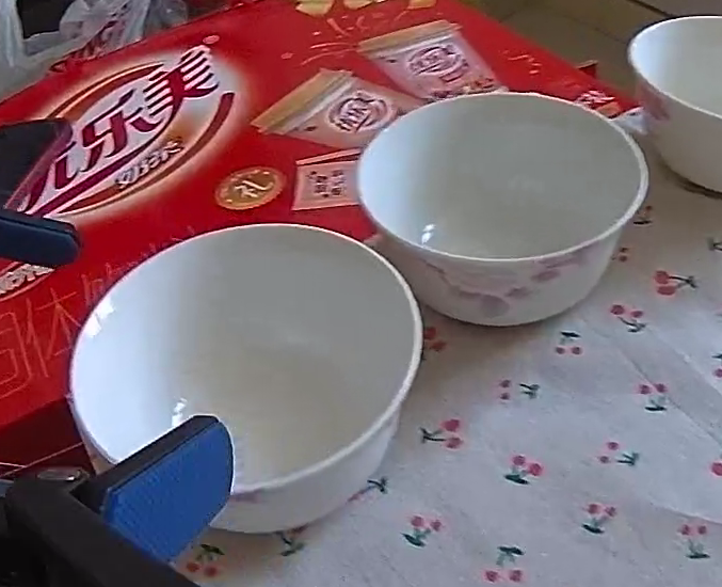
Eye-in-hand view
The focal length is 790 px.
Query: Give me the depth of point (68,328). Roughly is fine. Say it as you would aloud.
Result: fifteen inches
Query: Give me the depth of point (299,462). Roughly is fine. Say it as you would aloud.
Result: eleven inches
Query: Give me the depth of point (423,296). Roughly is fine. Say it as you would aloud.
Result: twelve inches
